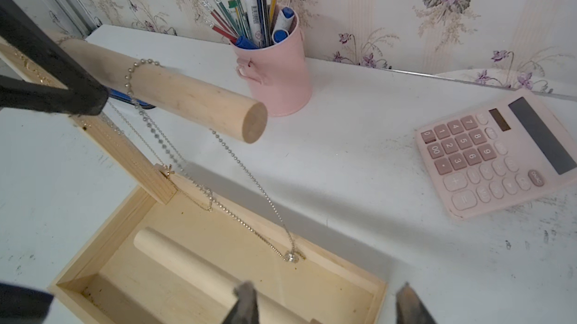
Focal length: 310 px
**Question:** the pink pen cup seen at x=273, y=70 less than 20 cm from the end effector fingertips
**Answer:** no

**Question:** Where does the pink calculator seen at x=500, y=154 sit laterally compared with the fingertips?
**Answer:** Maybe 19.9 cm to the right.

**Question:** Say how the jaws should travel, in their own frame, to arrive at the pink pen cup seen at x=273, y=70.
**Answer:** You'd move 6.4 cm to the left, 3.1 cm down and 32.1 cm forward.

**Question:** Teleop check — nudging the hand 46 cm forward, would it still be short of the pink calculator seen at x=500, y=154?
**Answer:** no

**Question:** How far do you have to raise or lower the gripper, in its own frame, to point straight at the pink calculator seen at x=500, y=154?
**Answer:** The gripper should go 9.7 cm down.

